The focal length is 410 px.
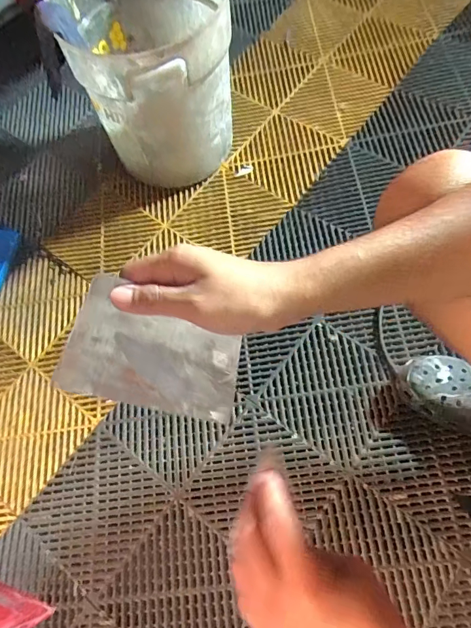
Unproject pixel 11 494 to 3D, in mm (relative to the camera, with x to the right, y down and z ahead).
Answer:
(-380, 307, 667)

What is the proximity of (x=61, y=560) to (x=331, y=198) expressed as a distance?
2.697ft

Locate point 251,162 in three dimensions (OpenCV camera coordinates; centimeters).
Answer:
(3.6, -31.9, 93.8)

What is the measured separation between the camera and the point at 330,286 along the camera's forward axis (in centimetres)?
29.0

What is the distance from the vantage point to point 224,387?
334 mm

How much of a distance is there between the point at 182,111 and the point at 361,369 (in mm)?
547

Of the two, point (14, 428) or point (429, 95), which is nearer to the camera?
point (14, 428)

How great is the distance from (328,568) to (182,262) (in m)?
0.222

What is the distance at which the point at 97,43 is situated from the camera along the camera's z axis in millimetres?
845

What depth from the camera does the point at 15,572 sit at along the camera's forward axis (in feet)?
1.973

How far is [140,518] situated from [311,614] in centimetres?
47.0

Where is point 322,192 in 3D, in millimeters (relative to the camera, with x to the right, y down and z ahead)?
(180, -242, 885)

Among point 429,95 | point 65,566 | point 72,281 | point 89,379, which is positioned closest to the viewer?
point 89,379

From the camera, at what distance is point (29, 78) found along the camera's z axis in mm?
1054

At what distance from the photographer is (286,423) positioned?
2.207ft

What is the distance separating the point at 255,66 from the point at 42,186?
0.567 m

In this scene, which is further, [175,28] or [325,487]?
[175,28]

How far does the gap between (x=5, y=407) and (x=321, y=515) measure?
0.587 meters

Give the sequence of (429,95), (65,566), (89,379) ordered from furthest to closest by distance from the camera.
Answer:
(429,95) → (65,566) → (89,379)

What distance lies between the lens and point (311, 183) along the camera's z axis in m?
0.901

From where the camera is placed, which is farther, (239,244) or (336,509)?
(239,244)

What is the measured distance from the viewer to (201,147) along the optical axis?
860mm

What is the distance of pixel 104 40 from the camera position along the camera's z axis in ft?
2.770
